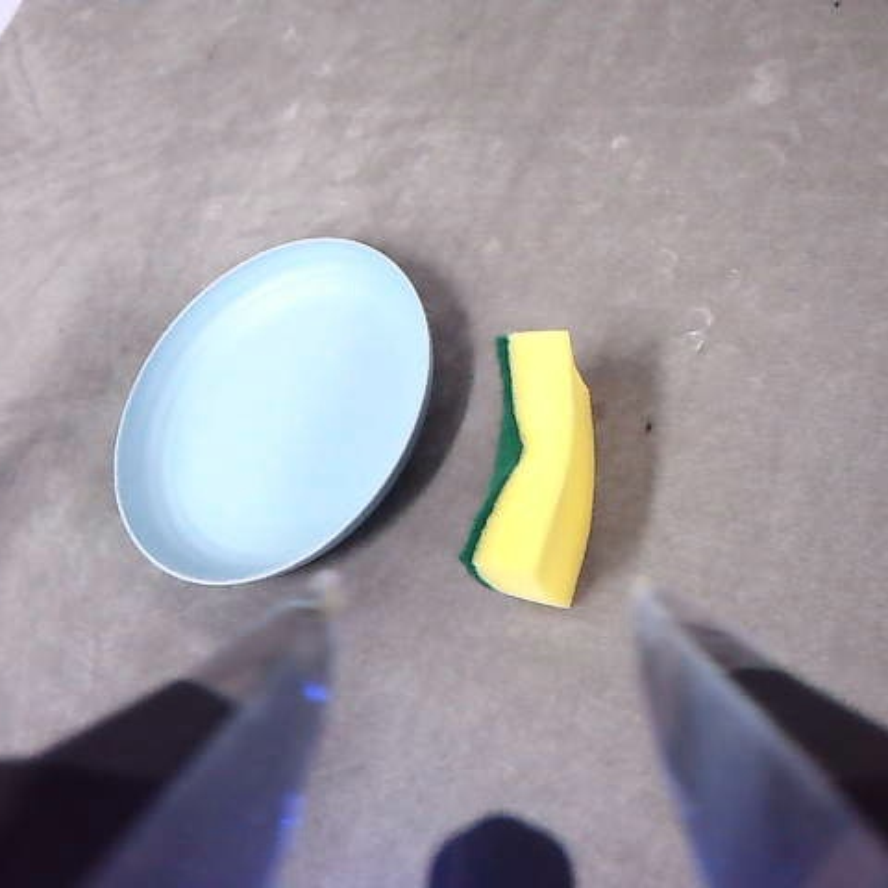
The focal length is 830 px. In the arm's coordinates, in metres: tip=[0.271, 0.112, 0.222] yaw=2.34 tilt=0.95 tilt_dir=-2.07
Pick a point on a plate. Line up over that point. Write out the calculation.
Plate: pixel (274, 411)
Spot straight below the gripper: (703, 784)
Error right in the image ≈ -0.210 m
Error up in the image ≈ 0.200 m
Image right, in the arm's axes = (cos(yaw), sin(yaw)) = (cos(2.34), sin(2.34)) = (-0.696, 0.718)
Image up, in the arm's axes = (-sin(yaw), cos(yaw)) = (-0.718, -0.696)
Move = error right * image right + error up * image up = -0.210 * (-0.696, 0.718) + 0.200 * (-0.718, -0.696) = (0.003, -0.290) m
New position = tip + move = (0.271, 0.112) + (0.003, -0.290) = (0.274, -0.178) m
Distance to move = sqrt(0.003^2 + (-0.290)^2) = 0.290 m
Lined up already (within 0.02 m)? 0.290 >= 0.02, so no
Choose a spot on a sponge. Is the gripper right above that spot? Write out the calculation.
Sponge: pixel (530, 537)
Spot straight below the gripper: (703, 784)
Error right in the image ≈ -0.043 m
Error up in the image ≈ 0.076 m
Image right, in the arm's axes = (cos(yaw), sin(yaw)) = (cos(2.34), sin(2.34)) = (-0.696, 0.718)
Image up, in the arm's axes = (-sin(yaw), cos(yaw)) = (-0.718, -0.696)
Move = error right * image right + error up * image up = -0.043 * (-0.696, 0.718) + 0.076 * (-0.718, -0.696) = (-0.025, -0.084) m
New position = tip + move = (0.271, 0.112) + (-0.025, -0.084) = (0.246, 0.028) m
Distance to move = sqrt((-0.025)^2 + (-0.084)^2) = 0.088 m
Lined up (within 0.02 m)? 0.088 >= 0.02, so no
